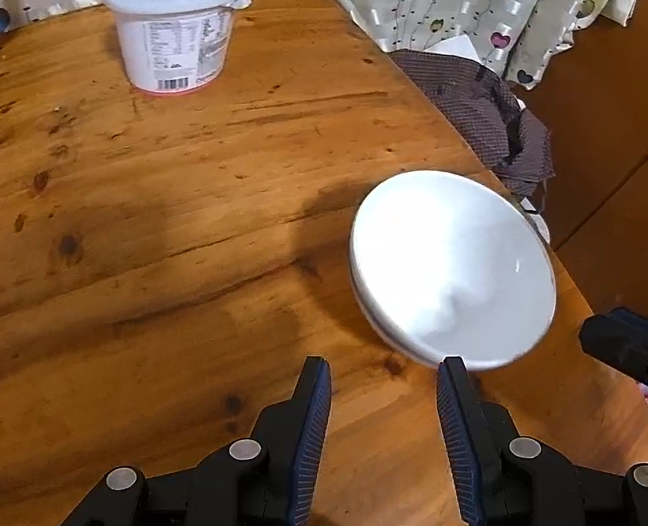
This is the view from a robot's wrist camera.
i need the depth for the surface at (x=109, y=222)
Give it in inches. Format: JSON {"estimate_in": 9}
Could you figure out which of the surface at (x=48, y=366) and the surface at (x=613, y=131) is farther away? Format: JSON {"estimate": "surface at (x=613, y=131)"}
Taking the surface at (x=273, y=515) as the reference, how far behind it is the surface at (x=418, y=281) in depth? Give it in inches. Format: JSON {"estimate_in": 6}
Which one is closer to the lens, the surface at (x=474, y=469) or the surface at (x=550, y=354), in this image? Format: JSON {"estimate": "surface at (x=474, y=469)"}
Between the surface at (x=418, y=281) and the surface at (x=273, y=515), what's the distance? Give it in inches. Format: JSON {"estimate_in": 7}
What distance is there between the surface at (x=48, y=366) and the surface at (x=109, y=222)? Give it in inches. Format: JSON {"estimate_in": 4}
